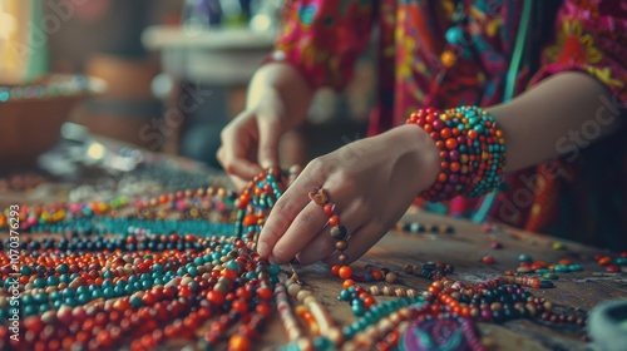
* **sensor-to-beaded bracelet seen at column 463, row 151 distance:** 33 inches.
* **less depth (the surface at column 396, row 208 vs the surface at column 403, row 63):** The surface at column 396, row 208.
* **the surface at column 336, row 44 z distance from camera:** 46 inches.
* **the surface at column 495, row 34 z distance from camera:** 42 inches.
